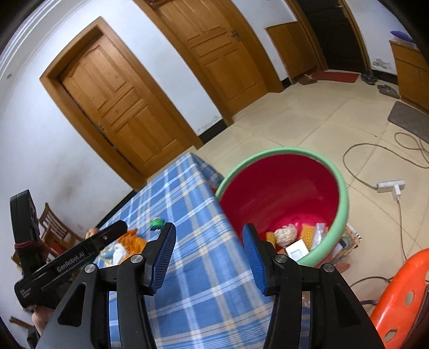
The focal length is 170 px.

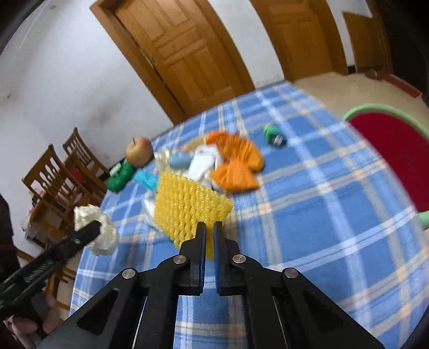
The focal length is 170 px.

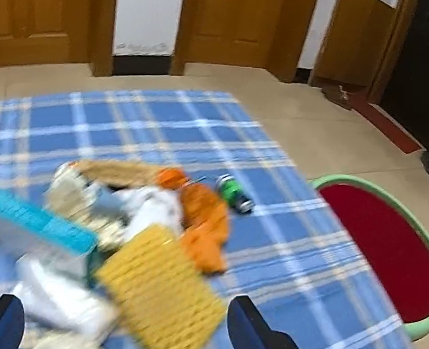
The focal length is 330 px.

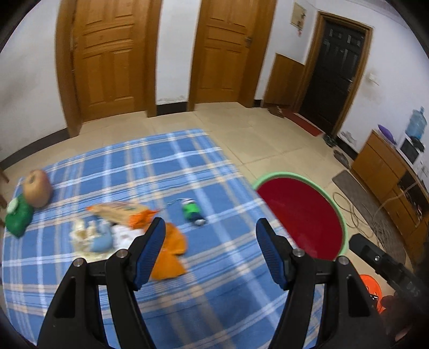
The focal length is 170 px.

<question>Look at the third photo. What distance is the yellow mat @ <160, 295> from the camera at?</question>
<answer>0.6 feet or so.</answer>
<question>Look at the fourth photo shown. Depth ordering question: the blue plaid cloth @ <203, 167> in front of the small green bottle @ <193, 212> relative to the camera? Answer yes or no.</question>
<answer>No.</answer>
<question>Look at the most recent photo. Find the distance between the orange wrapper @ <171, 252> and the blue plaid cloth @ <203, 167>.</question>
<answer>~0.6 feet</answer>
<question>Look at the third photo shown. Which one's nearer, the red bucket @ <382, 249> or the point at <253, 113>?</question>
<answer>The red bucket @ <382, 249> sits closer.</answer>
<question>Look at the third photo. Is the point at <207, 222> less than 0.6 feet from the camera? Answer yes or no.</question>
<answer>No.</answer>
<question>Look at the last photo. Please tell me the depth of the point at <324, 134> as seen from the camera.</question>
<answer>Looks like 6.8 feet.</answer>
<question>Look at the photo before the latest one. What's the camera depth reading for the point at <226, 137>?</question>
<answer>1.4 feet.</answer>
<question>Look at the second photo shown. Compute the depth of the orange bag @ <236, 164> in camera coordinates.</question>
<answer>I'd estimate 0.6 feet.</answer>
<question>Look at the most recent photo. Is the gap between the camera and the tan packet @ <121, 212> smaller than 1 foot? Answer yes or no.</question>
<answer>Yes.</answer>
